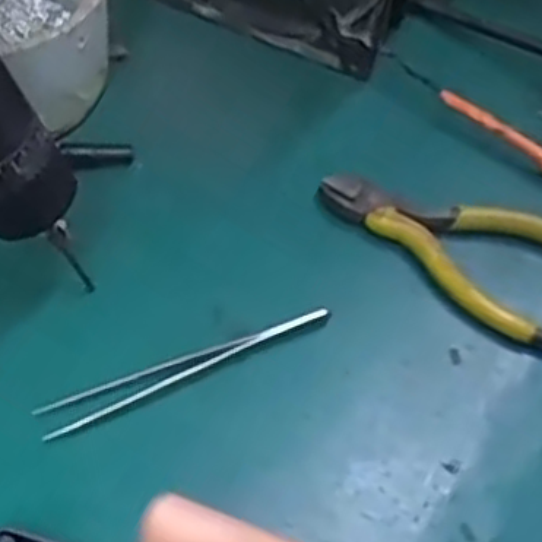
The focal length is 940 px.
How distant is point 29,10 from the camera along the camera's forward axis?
0.359 metres

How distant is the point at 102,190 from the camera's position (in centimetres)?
35.6

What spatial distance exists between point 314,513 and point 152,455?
5.6 cm

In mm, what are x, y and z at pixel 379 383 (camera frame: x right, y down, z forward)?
(37, 39, 332)

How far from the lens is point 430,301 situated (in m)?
0.351

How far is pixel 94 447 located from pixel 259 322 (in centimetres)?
7.4

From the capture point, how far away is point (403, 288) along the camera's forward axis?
35.3 cm

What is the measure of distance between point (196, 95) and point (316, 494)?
6.86 inches

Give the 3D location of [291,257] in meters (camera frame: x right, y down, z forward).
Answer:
(0.007, -0.005, 0.353)

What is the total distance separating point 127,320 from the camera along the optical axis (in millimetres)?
334

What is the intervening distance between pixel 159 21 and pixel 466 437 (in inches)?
8.55

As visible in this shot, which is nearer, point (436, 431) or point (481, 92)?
point (436, 431)

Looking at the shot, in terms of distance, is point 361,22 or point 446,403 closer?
point 446,403

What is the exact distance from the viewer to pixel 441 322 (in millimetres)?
347

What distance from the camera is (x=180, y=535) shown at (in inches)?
9.43

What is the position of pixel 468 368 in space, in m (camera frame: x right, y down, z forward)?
(0.068, 0.034, 0.338)

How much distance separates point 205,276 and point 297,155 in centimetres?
7.0

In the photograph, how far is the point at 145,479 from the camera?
303mm

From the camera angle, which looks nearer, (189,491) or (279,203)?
(189,491)

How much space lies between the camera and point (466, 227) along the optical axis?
362 millimetres

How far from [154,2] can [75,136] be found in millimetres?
83
